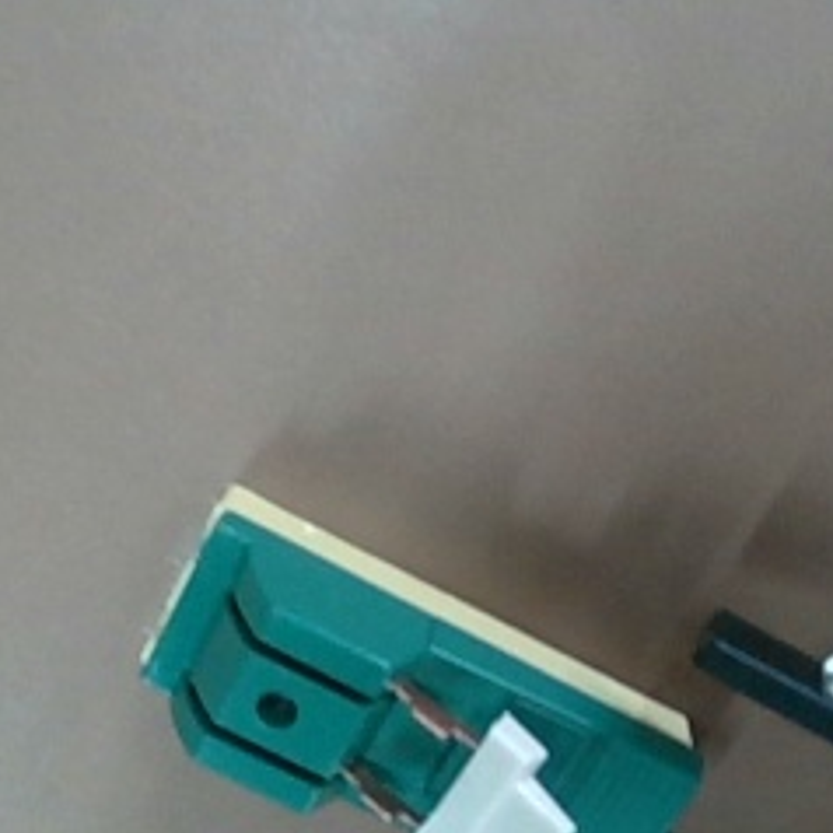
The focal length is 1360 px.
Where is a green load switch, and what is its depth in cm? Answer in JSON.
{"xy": [327, 677], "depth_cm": 27.2}
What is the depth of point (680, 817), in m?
0.321
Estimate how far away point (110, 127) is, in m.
0.283
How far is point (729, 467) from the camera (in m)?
0.291
